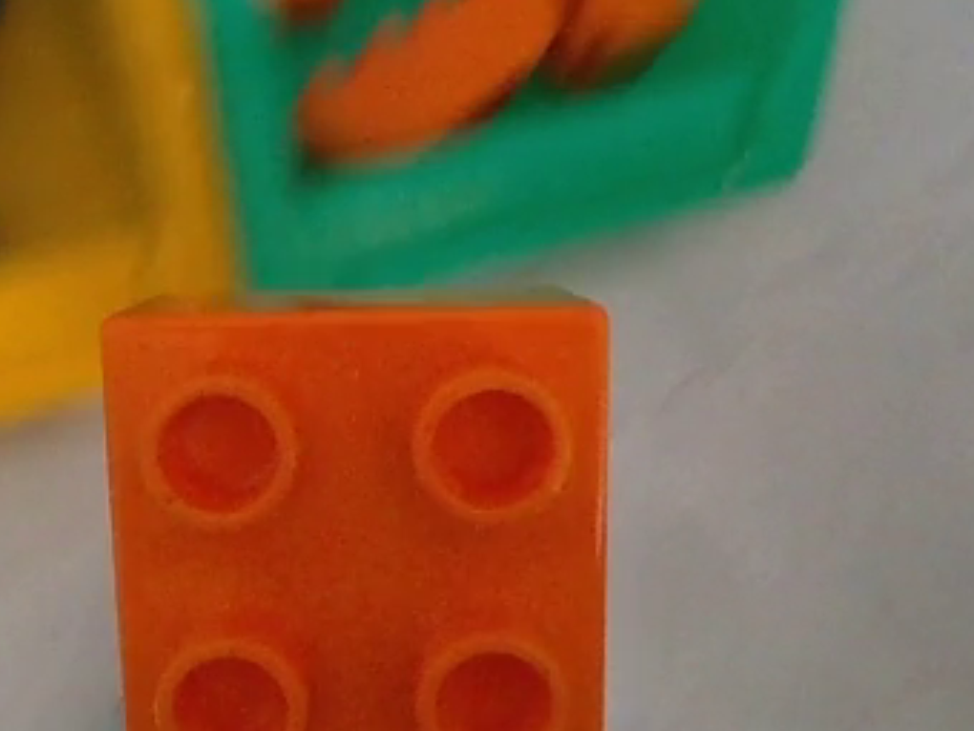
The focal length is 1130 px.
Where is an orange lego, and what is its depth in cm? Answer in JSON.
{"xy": [356, 488], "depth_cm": 6.8}
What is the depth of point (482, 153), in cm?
20.3
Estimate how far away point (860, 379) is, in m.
0.26
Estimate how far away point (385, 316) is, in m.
0.07
